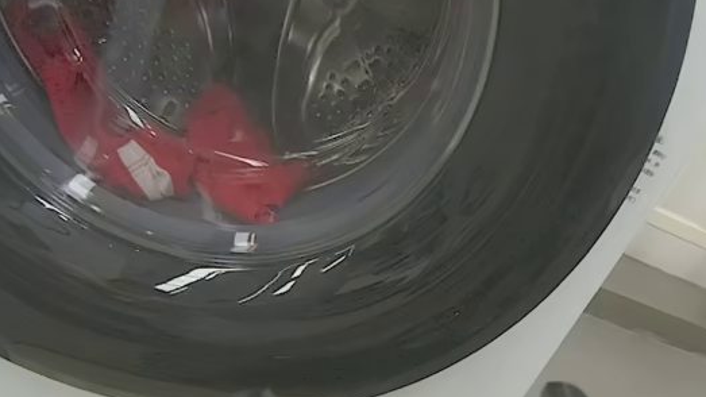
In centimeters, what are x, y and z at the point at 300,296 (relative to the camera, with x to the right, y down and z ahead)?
(-3.3, 6.3, 42.0)

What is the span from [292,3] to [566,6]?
0.18 metres

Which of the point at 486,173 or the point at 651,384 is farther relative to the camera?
the point at 651,384

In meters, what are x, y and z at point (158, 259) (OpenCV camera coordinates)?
(-0.122, 0.041, 0.432)

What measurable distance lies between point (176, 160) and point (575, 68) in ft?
0.92

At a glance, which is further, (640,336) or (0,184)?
(640,336)

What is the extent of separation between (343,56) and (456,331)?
19.2 cm

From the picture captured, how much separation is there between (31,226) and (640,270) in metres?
1.52

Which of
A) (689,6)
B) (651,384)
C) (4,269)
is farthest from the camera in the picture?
(651,384)

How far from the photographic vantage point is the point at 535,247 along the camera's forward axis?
1.273 ft

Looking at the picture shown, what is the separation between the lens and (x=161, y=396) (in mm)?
431

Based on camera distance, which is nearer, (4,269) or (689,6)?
(689,6)

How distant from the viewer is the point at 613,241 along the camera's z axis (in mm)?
434

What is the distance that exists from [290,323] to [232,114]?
156 millimetres

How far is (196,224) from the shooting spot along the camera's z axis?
1.501 feet

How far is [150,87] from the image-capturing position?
49.2 centimetres

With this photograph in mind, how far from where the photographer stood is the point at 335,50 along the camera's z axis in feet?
1.49

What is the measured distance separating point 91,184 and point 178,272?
80 mm

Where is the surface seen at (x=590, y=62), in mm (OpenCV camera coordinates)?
(124, -70, 351)

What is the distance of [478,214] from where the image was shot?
389 millimetres

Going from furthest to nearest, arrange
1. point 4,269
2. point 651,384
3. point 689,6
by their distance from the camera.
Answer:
point 651,384, point 4,269, point 689,6

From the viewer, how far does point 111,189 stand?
1.521 feet

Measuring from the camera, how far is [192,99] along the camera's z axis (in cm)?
48.8
